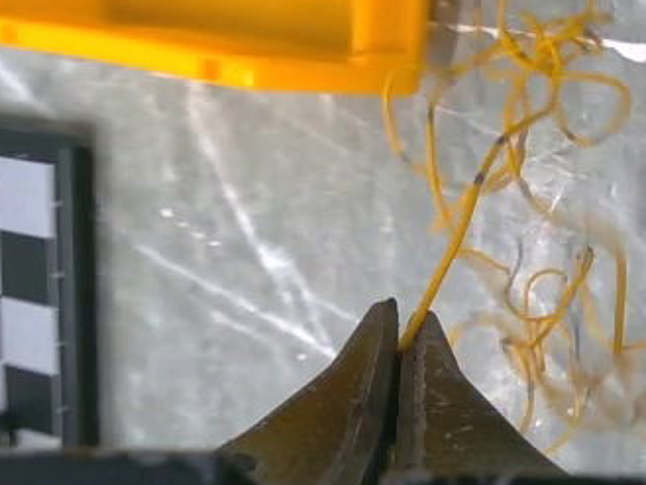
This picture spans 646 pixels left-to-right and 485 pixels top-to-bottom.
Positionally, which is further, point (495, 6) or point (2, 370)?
point (2, 370)

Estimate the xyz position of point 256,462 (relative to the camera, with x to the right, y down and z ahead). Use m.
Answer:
(-0.006, 0.022, 0.077)

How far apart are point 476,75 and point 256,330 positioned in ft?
0.53

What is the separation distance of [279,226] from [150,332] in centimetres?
9.8

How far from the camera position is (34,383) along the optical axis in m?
0.42

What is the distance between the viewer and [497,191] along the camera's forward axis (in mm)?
307

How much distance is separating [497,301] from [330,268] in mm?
78

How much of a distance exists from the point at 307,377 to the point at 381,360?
0.855ft

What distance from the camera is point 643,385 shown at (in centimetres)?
29.5

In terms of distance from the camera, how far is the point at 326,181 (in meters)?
0.34

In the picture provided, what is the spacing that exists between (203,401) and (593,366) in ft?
0.65

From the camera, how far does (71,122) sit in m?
0.40

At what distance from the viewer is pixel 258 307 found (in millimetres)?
372

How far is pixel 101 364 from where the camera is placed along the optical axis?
0.42m

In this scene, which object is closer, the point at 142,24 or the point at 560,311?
the point at 560,311

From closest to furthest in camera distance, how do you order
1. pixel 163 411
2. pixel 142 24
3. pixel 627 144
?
pixel 627 144
pixel 142 24
pixel 163 411

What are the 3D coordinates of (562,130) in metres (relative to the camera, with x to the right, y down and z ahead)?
(0.093, -0.044, 0.290)

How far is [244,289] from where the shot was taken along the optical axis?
1.227ft

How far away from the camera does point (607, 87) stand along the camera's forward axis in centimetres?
27.9

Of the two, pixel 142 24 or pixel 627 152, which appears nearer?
pixel 627 152

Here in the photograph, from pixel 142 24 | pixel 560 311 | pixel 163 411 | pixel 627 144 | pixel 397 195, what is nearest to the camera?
pixel 627 144

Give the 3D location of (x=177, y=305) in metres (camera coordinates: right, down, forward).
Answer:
(-0.070, 0.031, 0.394)

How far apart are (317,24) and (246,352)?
0.16 metres
